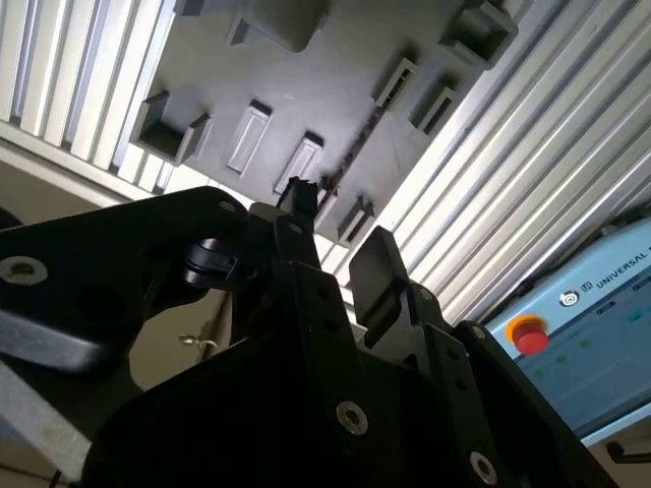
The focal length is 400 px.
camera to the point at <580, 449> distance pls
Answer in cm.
8.2
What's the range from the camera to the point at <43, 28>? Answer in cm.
28.8
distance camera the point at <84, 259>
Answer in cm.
7.1
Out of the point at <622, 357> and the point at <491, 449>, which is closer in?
point at <491, 449>
